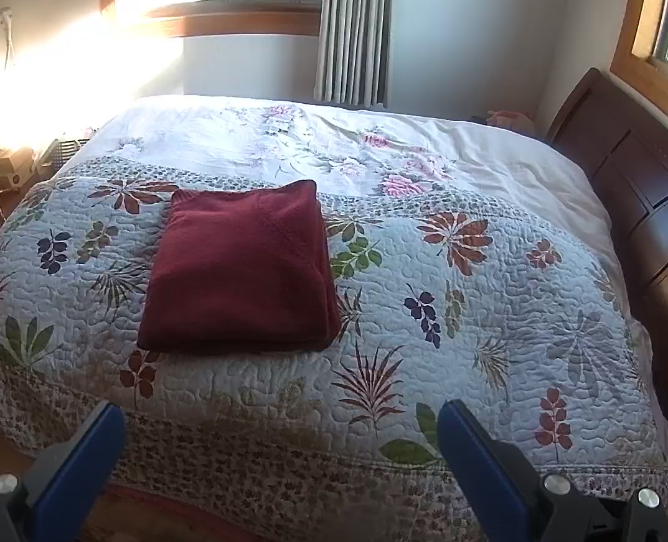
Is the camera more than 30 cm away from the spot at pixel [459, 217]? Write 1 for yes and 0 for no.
1
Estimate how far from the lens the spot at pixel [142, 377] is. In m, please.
0.413 m
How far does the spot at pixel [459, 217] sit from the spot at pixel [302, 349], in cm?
42.6 cm
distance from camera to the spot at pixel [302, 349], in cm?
44.4 cm
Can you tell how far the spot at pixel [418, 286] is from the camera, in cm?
55.6 cm
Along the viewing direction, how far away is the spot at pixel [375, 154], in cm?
121.4 cm
